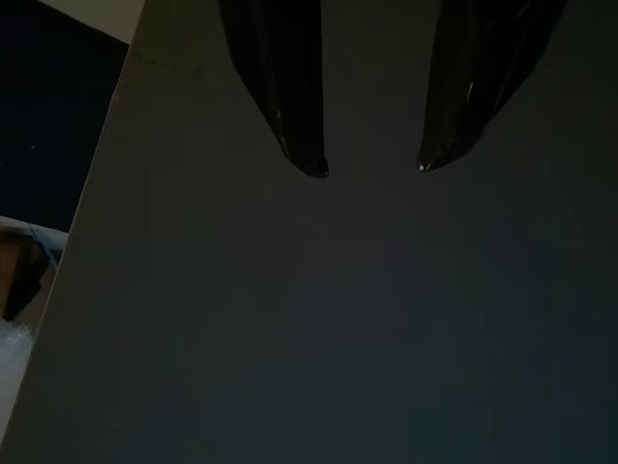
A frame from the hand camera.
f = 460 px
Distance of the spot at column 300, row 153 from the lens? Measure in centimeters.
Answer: Roughly 9.4 centimeters.
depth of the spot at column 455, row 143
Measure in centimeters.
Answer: Roughly 8.8 centimeters.
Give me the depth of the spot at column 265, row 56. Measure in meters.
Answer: Roughly 0.072 meters.
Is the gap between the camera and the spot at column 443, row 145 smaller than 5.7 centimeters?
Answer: No.
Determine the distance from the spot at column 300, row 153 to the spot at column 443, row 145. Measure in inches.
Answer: Roughly 1.1 inches.
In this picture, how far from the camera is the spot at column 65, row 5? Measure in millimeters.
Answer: Roughly 898 millimeters.
